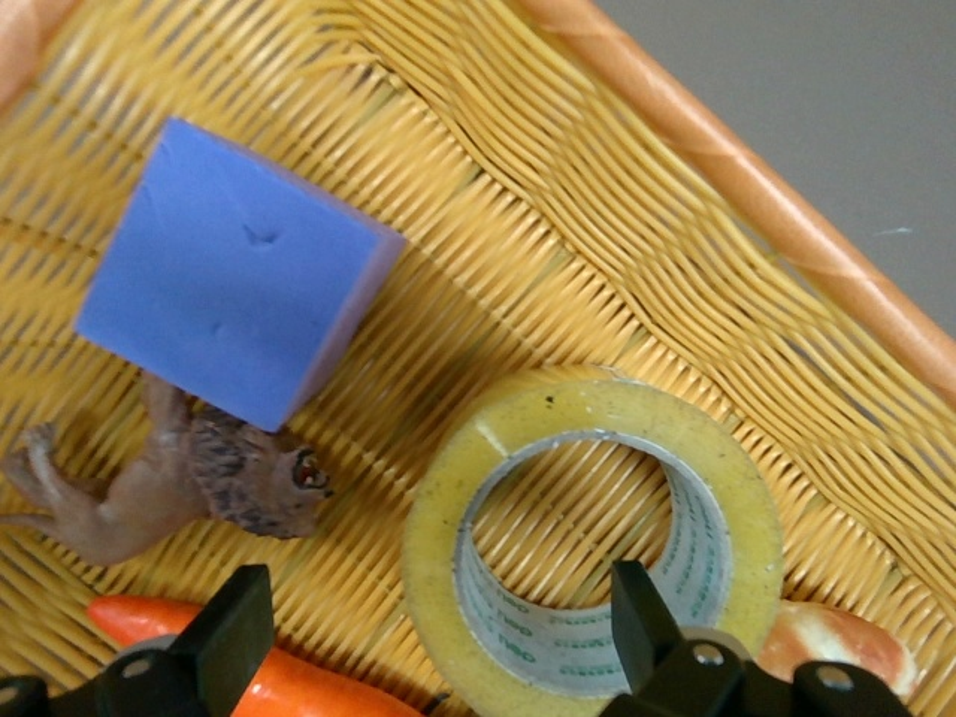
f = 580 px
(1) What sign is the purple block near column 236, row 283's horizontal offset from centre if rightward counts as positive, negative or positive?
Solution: Negative.
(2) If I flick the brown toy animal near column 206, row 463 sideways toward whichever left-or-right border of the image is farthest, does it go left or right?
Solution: Right.
